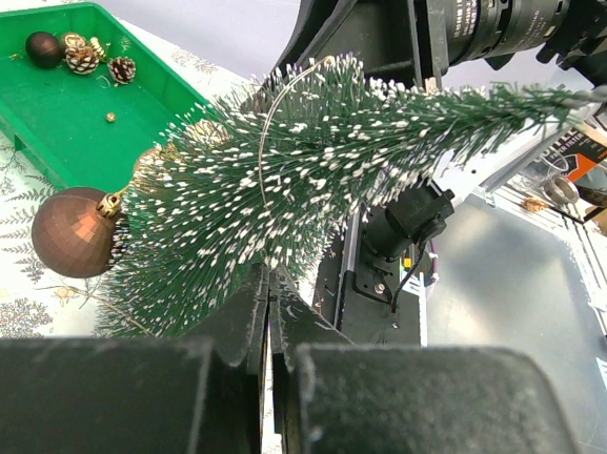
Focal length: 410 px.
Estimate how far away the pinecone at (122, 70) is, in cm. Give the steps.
True span ≈ 3.8 cm
Opposite edges: (122, 57), (122, 83)
Span in pixels = 83 − 57 = 26 px
Depth = focal length × true span / span in pixels = 410 × 3.8 / 26 = 59.9 cm
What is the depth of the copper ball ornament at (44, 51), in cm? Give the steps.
True span ≈ 4.7 cm
Opposite edges: (44, 33), (44, 67)
Span in pixels = 67 − 33 = 34 px
Depth = focal length × true span / span in pixels = 410 × 4.7 / 34 = 56.7 cm
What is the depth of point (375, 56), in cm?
20.7
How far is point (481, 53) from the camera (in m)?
0.247
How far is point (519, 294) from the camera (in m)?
0.697
